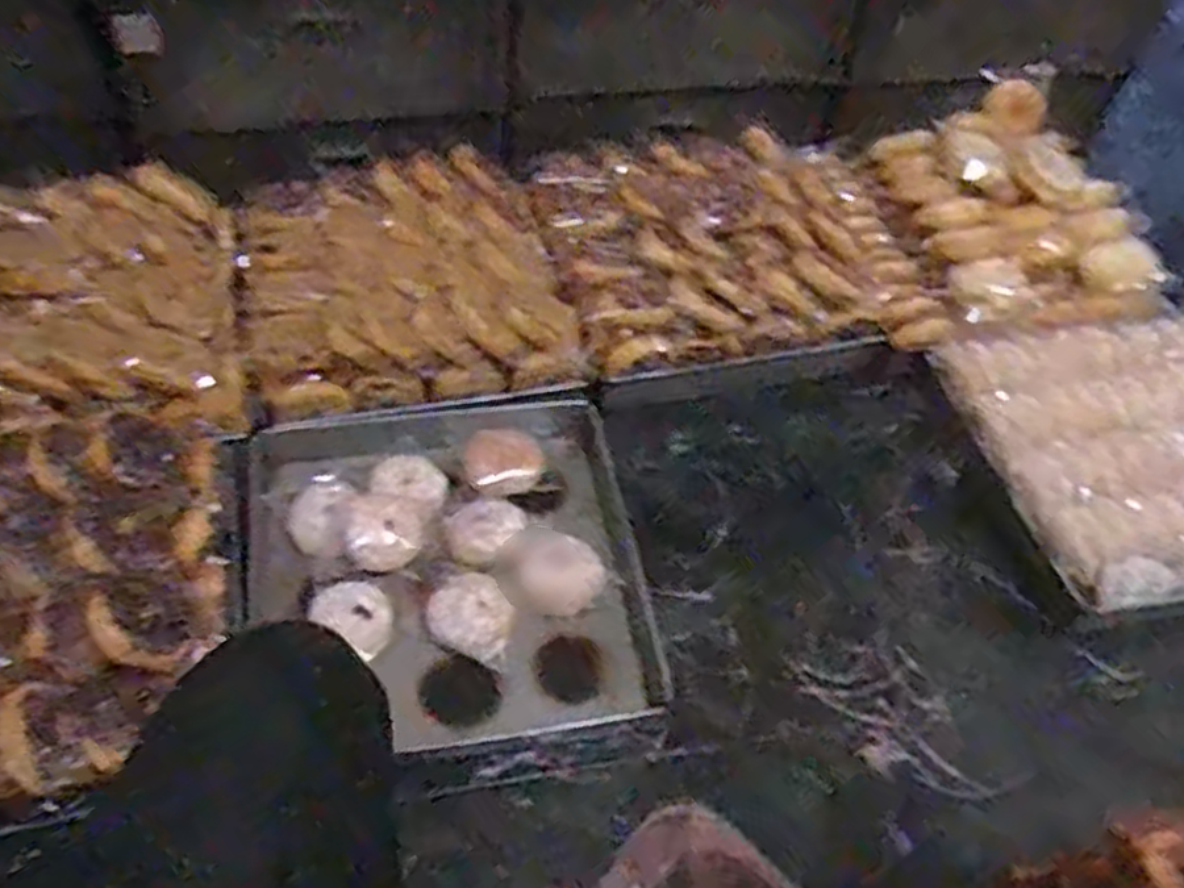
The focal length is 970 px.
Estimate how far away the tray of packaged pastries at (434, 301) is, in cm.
124.3
